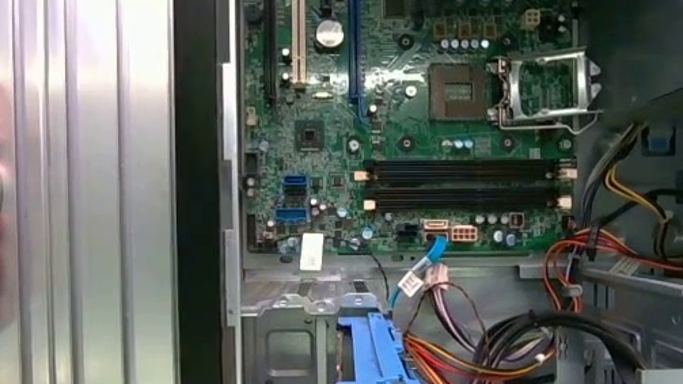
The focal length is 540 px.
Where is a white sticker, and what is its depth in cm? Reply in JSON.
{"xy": [311, 240], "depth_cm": 34.0}
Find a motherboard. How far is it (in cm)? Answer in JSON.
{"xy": [380, 148], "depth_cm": 39.3}
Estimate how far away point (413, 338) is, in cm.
36.8
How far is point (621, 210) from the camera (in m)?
0.407
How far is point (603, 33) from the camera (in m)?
0.367
